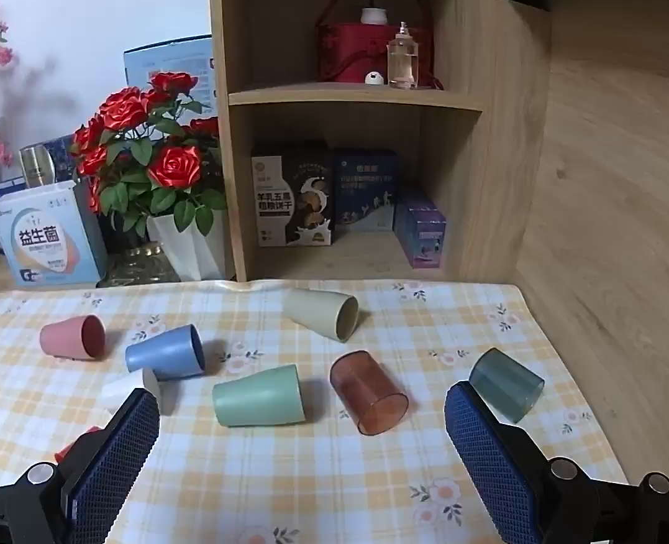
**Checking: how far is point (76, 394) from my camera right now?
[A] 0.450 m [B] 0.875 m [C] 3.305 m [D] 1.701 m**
A

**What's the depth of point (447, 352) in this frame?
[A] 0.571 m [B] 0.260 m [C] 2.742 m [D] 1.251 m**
A

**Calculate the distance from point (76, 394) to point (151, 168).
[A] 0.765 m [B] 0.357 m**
B

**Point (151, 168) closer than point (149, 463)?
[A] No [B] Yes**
A

